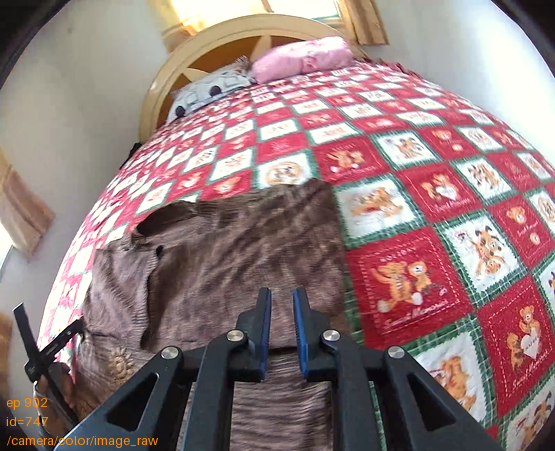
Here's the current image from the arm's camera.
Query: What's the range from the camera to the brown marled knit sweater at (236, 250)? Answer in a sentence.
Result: The brown marled knit sweater at (236, 250) lies at roughly 20.4cm from the camera.
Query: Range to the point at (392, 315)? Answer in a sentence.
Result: The camera sees the point at (392, 315) at a depth of 13.1cm.
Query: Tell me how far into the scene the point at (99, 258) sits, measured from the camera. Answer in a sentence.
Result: Measured from the camera, the point at (99, 258) is 29.3cm away.
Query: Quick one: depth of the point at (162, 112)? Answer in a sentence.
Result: The distance between the camera and the point at (162, 112) comes out to 127.1cm.
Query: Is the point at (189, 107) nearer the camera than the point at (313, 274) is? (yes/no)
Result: no
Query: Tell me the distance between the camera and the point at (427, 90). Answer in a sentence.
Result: The point at (427, 90) sits 39.7cm from the camera.
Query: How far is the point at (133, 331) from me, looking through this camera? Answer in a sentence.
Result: The depth at the point at (133, 331) is 18.1cm.
